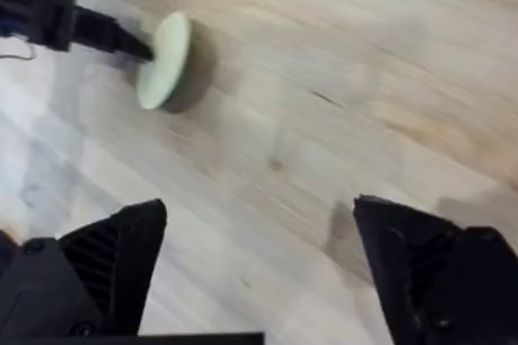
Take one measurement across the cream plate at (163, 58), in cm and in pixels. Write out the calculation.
Real size ≈ 11.7 cm
Opposite edges: (144, 108), (185, 13)
Apparent size = √((185 - 144)² + (108 - 13)²) = 103 px
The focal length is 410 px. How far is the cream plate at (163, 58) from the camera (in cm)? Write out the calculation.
Depth = focal length × real size / apparent size = 410 × 11.7 / 103 = 46.6 cm
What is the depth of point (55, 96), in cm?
57.9
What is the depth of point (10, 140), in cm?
61.6
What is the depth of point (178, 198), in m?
0.485
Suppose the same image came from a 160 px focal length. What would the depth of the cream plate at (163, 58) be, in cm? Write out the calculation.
Depth = focal length × real size / apparent size = 160 × 11.7 / 103 = 18.2 cm
